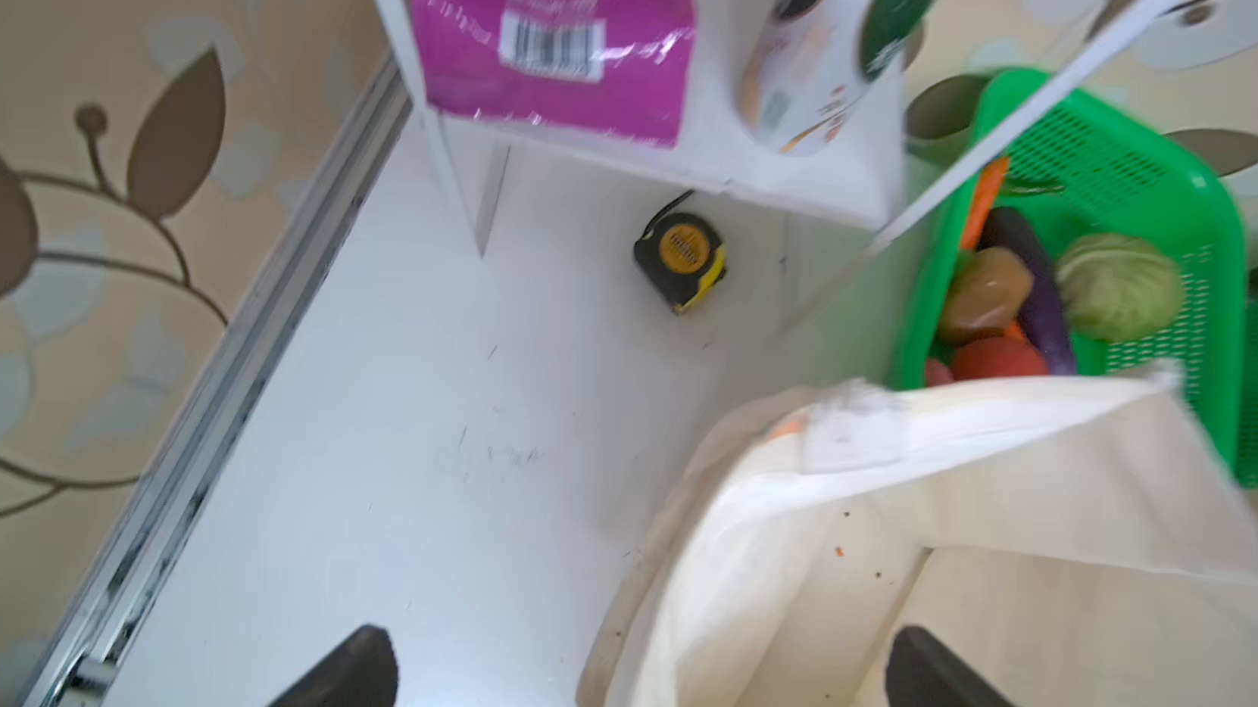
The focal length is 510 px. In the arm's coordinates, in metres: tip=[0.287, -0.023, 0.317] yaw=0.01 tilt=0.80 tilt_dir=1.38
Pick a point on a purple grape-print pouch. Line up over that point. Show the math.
Purple grape-print pouch: pixel (555, 32)
Going straight down, the gripper lands at: (559, 573)
Gap right in the picture ≈ -0.023 m
Gap up in the picture ≈ 0.227 m
Picture right, in the arm's axes = (cos(yaw), sin(yaw)) = (cos(0.01), sin(0.01)) = (1.000, 0.010)
Picture up, in the arm's axes = (-sin(yaw), cos(yaw)) = (-0.010, 1.000)
Move = gap right × picture right + gap up × picture up = -0.023 × (1.000, 0.010) + 0.227 × (-0.010, 1.000) = (-0.025, 0.227) m
Goal = tip + move = (0.287, -0.023) + (-0.025, 0.227) = (0.262, 0.204) m
Length of the move = √((-0.025)² + 0.227²) = 0.228 m
Lined up before moving (within 0.02 m)? 0.228 ≥ 0.02, so no
